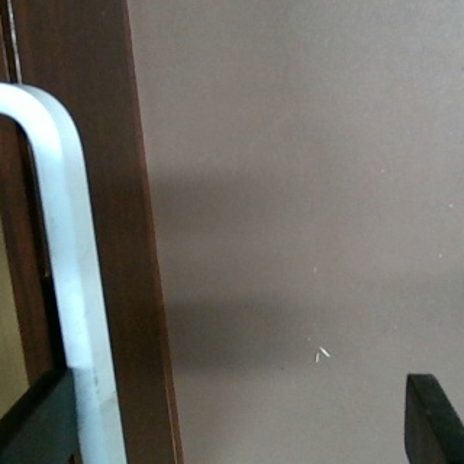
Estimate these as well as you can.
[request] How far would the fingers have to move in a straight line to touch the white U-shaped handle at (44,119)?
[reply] I'd put it at 9.6 cm.
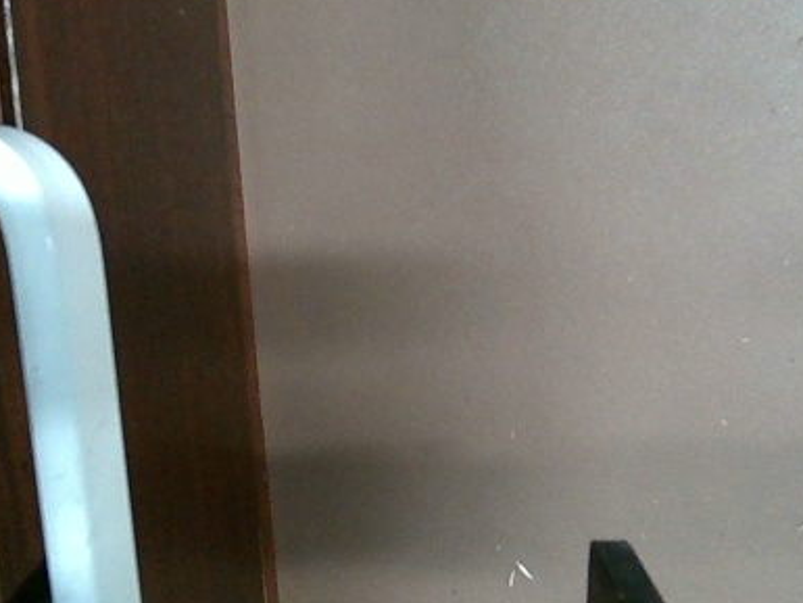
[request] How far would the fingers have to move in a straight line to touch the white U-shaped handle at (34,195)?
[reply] I'd put it at 10.1 cm.
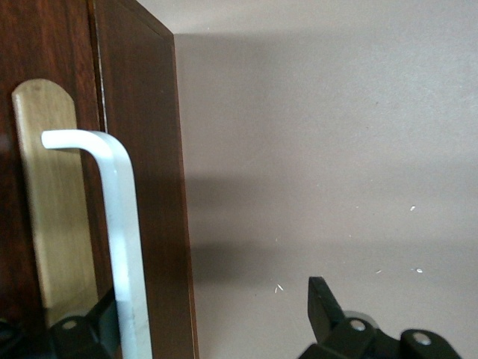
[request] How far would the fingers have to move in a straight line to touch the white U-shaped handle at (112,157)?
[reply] I'd put it at 9.8 cm.
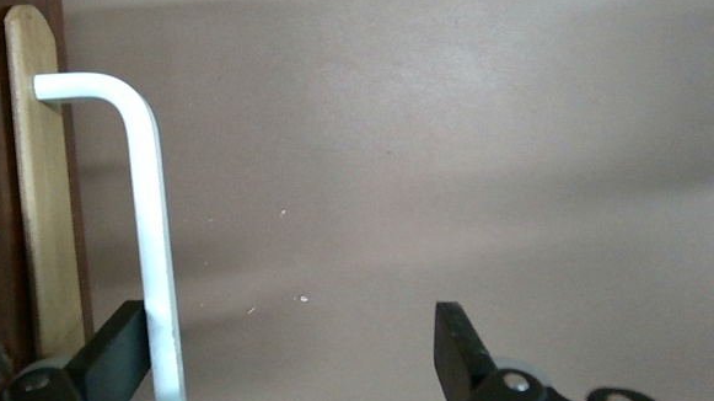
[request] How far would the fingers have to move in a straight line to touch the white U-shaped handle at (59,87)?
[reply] I'd put it at 10.8 cm.
